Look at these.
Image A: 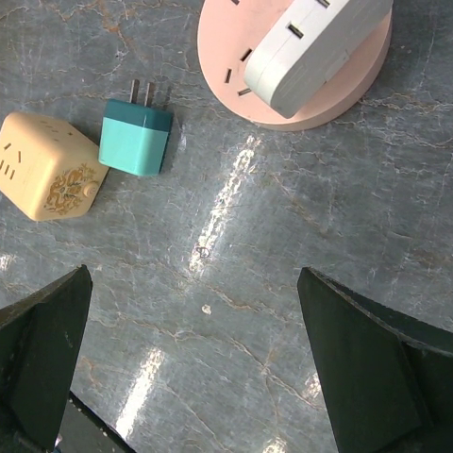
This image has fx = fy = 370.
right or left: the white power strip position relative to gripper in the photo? Right
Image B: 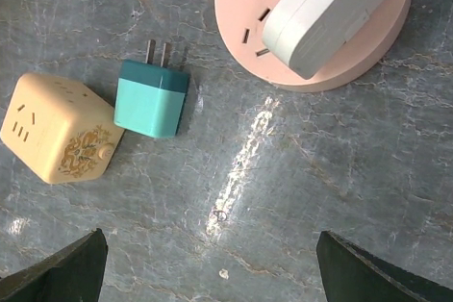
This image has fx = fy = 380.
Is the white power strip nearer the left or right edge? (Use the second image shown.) Right
